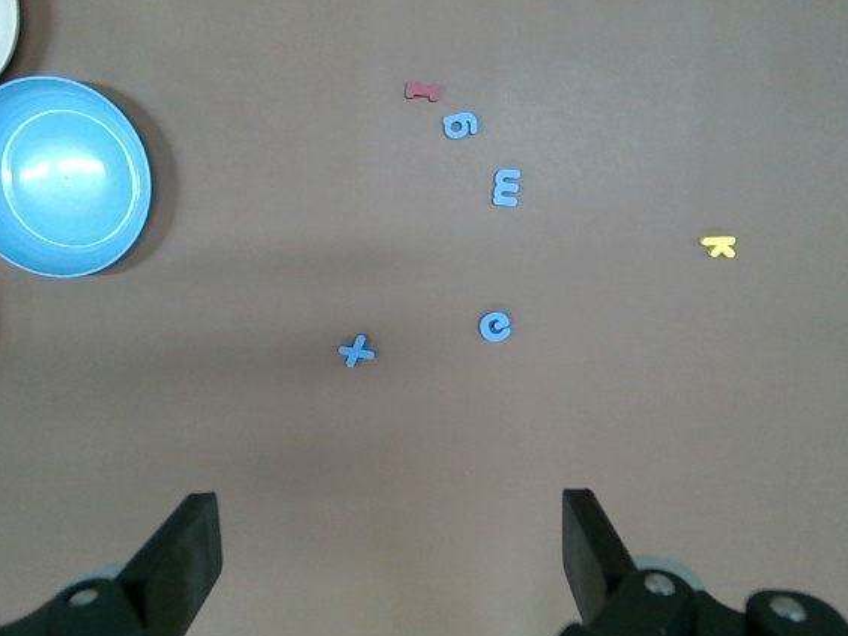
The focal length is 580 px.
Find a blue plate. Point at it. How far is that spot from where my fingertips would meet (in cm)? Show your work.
Where the fingertips would meet: at (392, 498), depth ≈ 16.4 cm
Blue plate: at (51, 160), depth ≈ 59.8 cm
Forward = object depth - fingertip depth = 59.8 - 16.4 = 43.4 cm
Right of the fingertips ≈ -38.2 cm
Down from the fingertips ≈ -19.1 cm
Distance = sqrt(forward^2 + right^2 + down^2) = sqrt(43.4^2 + (-38.2)^2 + (-19.1)^2) = 60.9 cm
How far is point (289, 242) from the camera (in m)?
0.609
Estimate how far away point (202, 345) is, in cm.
63.0
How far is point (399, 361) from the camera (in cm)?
62.8
